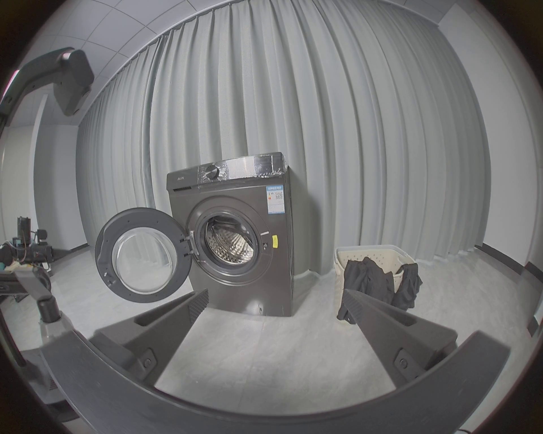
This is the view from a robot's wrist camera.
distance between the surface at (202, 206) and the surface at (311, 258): 888 mm
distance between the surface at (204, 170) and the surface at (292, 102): 765 mm
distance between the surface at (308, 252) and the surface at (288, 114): 1004 mm
